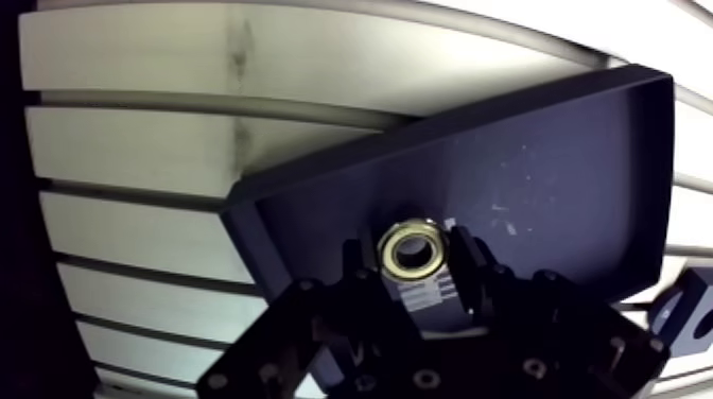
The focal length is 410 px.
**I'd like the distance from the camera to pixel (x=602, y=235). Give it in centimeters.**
19.6 centimeters

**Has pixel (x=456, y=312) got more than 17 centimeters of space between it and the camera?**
yes

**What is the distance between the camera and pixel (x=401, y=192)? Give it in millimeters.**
183 millimeters

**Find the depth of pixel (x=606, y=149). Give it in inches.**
6.8 inches

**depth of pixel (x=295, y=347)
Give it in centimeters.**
11.3 centimeters

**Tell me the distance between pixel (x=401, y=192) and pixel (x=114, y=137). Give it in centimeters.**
14.0 centimeters

